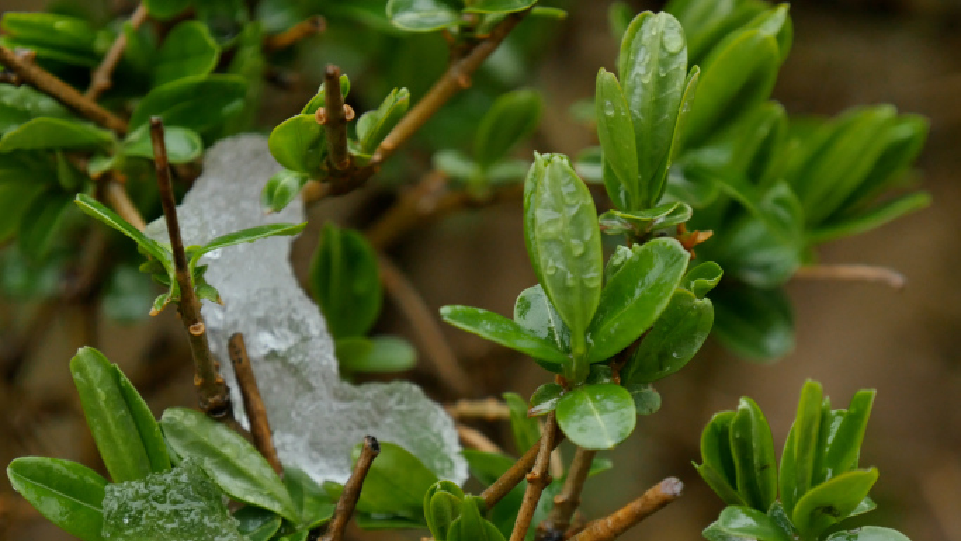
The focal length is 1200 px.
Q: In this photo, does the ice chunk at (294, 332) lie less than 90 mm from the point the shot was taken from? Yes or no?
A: no
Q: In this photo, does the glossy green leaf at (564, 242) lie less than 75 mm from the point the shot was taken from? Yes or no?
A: no
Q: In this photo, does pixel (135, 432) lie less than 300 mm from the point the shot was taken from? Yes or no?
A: yes
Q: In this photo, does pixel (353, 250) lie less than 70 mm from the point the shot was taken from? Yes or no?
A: no
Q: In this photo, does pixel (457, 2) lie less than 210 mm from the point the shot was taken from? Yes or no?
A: yes
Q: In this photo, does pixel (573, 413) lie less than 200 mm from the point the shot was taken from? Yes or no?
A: yes
